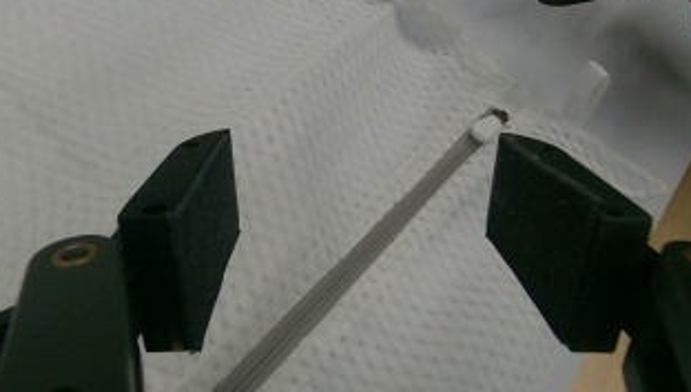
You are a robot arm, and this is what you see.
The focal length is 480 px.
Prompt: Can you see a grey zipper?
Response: Yes

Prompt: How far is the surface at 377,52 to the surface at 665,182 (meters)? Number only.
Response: 0.172

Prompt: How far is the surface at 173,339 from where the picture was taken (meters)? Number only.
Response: 0.083

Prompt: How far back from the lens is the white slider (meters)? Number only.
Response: 0.233

